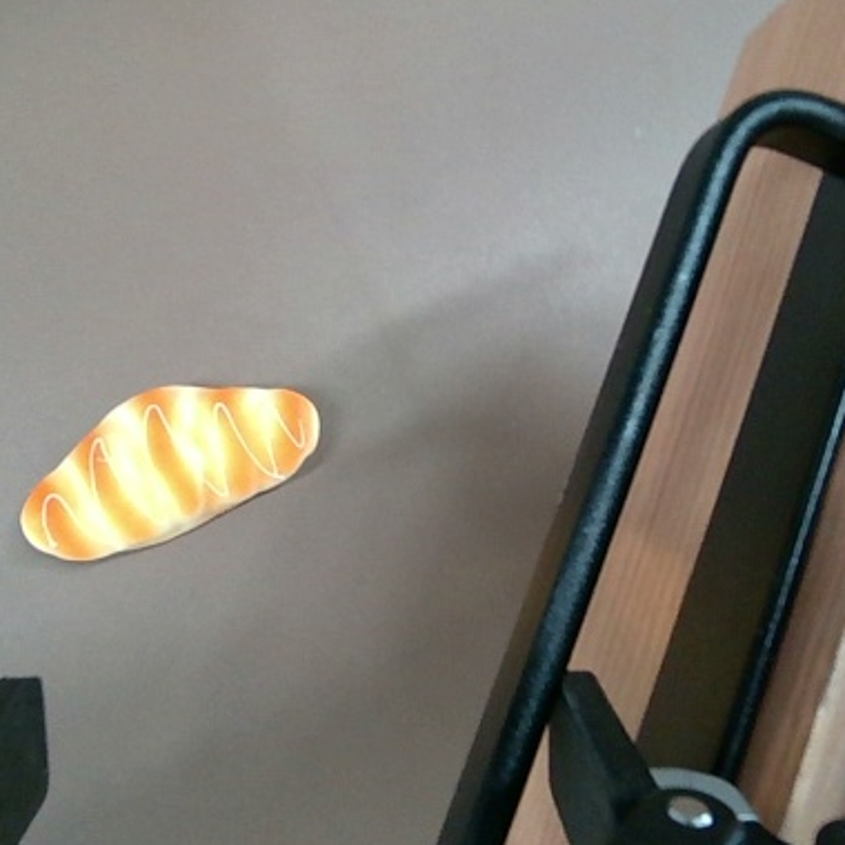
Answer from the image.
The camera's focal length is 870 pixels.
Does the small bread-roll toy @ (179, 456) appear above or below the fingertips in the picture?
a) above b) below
a) above

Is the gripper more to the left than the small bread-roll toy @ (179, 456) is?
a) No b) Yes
a) No

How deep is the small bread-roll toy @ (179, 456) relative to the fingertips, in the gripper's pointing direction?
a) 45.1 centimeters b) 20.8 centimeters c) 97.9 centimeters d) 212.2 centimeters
b) 20.8 centimeters

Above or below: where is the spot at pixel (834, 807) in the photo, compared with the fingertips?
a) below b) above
a) below

